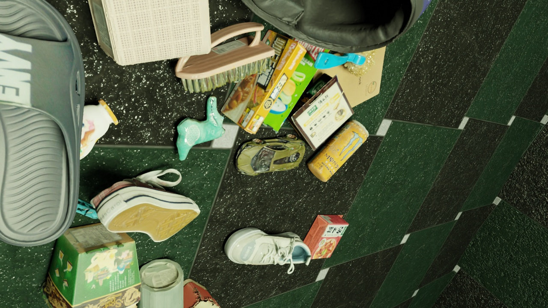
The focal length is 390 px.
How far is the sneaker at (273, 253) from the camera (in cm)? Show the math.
Opposite edges: (226, 241), (311, 258)
Actual size across the line of sight: about 19.2 cm
Size in the image = sqrt((311 - 226)^2 + (258 - 241)^2) = 87 px
Depth = focal length * actual size / size in the image = 390 * 19.2 / 87 = 86.1 cm
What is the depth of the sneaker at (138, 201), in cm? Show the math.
Opposite edges: (98, 218), (181, 174)
Actual size across the line of sight: about 14.0 cm
Size in the image = sqrt((181 - 98)^2 + (218 - 174)^2) = 94 px
Depth = focal length * actual size / size in the image = 390 * 14.0 / 94 = 58.1 cm
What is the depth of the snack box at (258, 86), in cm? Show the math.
Opposite edges: (291, 39), (238, 125)
Actual size across the line of sight: about 15.9 cm
Size in the image = sqrt((291 - 238)^2 + (125 - 39)^2) = 101 px
Depth = focal length * actual size / size in the image = 390 * 15.9 / 101 = 61.4 cm
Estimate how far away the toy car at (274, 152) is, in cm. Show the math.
Opposite edges: (234, 161), (305, 149)
Actual size across the line of sight: about 13.7 cm
Size in the image = sqrt((305 - 234)^2 + (161 - 149)^2) = 72 px
Depth = focal length * actual size / size in the image = 390 * 13.7 / 72 = 74.2 cm
